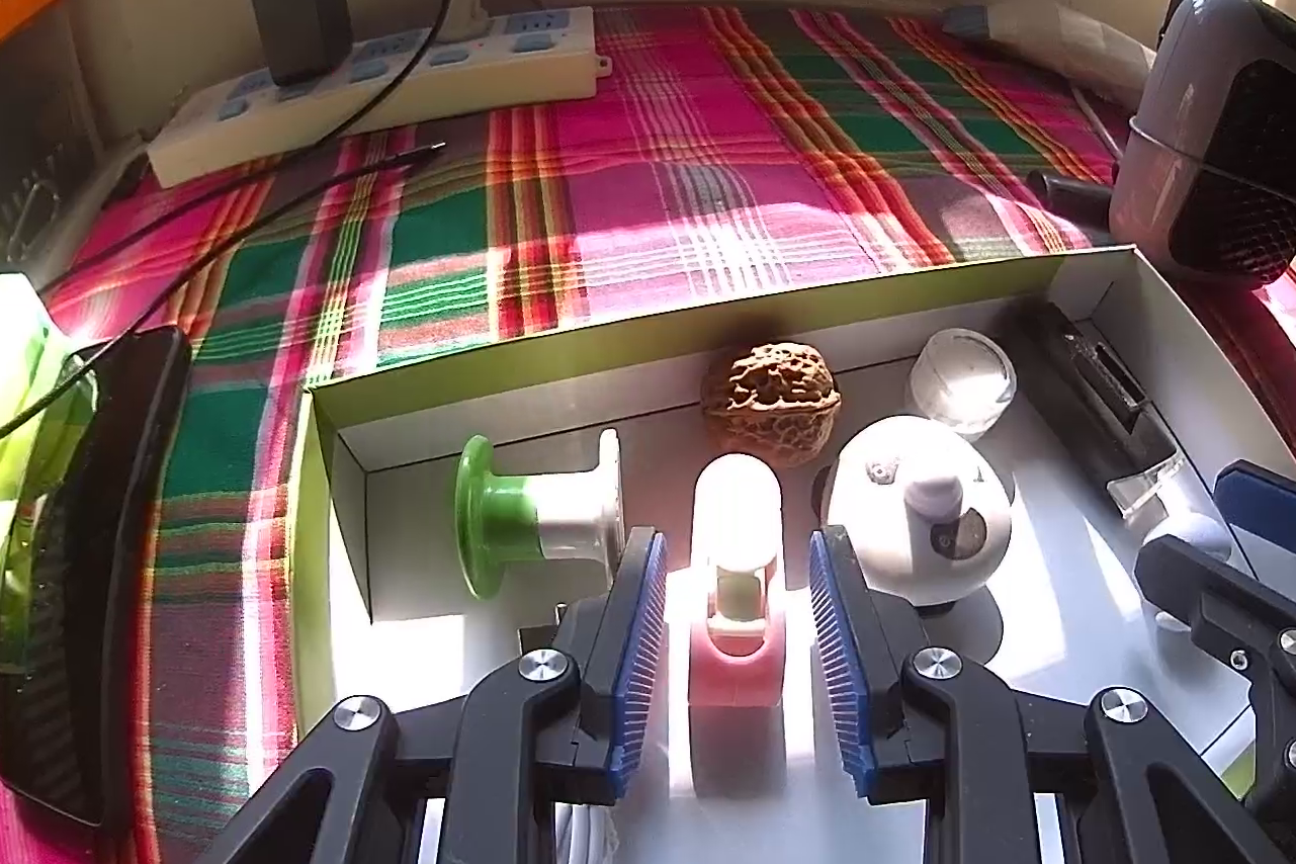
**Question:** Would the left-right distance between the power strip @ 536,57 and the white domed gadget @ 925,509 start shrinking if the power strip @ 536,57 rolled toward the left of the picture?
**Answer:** no

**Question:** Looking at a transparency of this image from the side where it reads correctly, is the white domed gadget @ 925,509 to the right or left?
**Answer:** right

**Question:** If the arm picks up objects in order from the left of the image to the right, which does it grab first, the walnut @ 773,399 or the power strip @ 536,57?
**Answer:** the power strip

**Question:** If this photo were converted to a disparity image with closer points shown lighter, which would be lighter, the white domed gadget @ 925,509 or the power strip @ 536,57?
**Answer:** the white domed gadget

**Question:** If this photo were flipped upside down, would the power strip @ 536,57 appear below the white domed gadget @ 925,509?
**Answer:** yes

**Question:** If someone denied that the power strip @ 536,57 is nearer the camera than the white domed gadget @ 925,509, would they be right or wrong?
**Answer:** right

